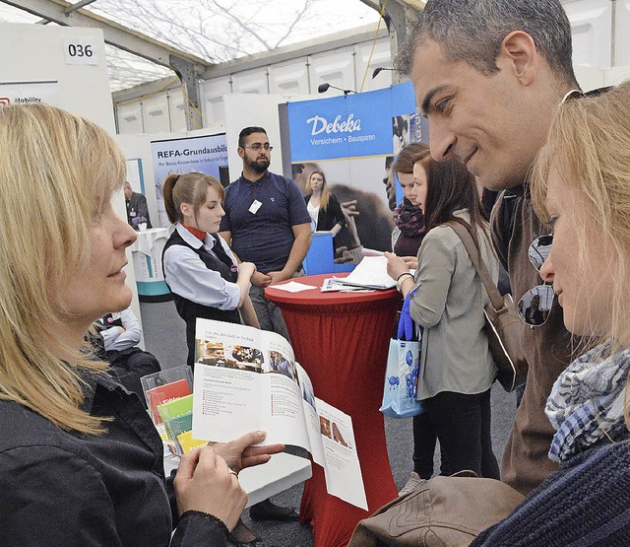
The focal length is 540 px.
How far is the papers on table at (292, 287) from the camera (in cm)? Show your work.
Opposite edges: (272, 286), (317, 287)
Physical size ≈ 19.1 cm
Size in the image = √((317 - 272)² + (287 - 286)²) = 45 px
Depth = focal length × physical size / size in the image = 540 × 19.1 / 45 = 229.2 cm
